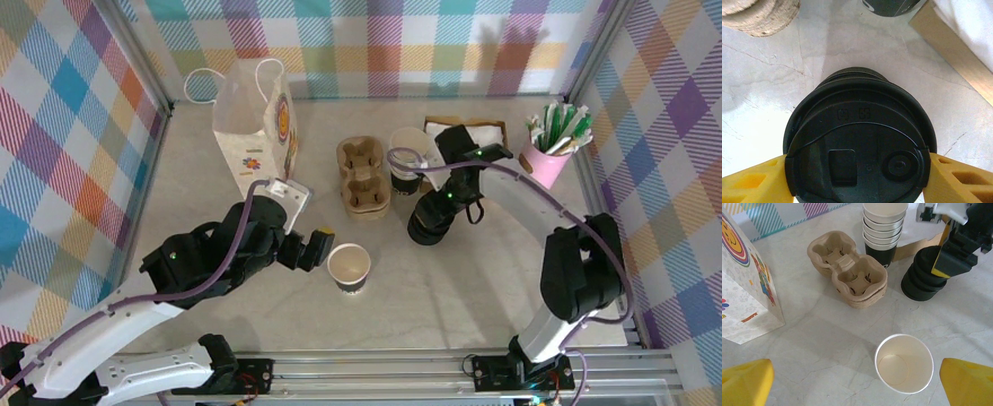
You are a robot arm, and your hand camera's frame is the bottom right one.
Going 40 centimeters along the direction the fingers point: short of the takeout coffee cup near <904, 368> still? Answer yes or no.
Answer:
No
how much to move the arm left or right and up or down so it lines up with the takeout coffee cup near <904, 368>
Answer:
10.2 centimeters to the right and 19.9 centimeters down should do it.
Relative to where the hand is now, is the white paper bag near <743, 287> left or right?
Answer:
left
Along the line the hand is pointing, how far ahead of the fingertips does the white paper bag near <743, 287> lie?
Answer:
It's 18.2 centimeters.
